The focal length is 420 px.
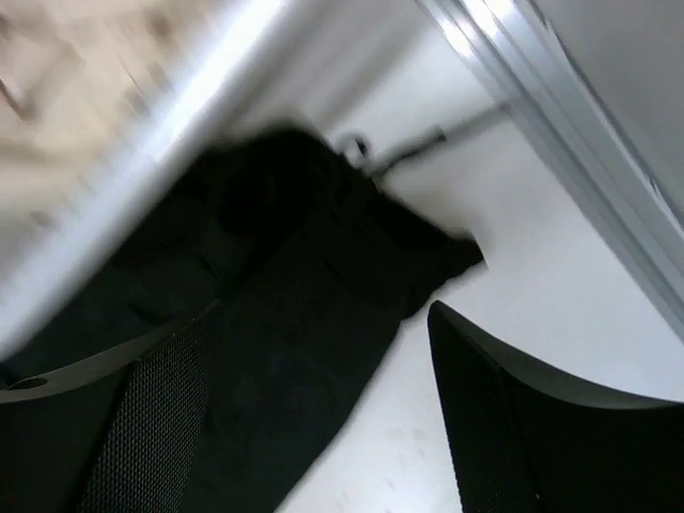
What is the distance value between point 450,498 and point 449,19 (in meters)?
0.412

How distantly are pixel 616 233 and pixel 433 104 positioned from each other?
15.4cm

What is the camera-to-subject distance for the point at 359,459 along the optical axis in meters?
0.395

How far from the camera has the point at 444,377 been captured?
0.128 meters

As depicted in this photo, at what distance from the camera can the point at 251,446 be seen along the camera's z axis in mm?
378

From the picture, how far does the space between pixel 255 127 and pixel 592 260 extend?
0.248 meters

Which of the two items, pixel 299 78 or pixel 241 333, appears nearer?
pixel 299 78

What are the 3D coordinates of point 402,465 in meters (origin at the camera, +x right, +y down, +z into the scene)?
(0.057, 0.192, 0.394)

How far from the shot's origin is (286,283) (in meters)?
0.299

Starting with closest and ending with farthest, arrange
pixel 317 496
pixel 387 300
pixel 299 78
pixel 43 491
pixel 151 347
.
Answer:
pixel 43 491
pixel 151 347
pixel 299 78
pixel 387 300
pixel 317 496

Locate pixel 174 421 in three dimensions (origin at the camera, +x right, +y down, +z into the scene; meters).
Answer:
(-0.044, 0.041, 0.108)

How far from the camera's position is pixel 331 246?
28.8cm

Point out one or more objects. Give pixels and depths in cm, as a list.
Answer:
- waistband [289, 289]: 30.1 cm

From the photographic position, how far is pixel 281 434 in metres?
0.370

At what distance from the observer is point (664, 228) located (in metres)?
0.276

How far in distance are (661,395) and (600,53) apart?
274 mm

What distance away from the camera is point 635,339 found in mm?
317

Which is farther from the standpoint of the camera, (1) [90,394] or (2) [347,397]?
(2) [347,397]
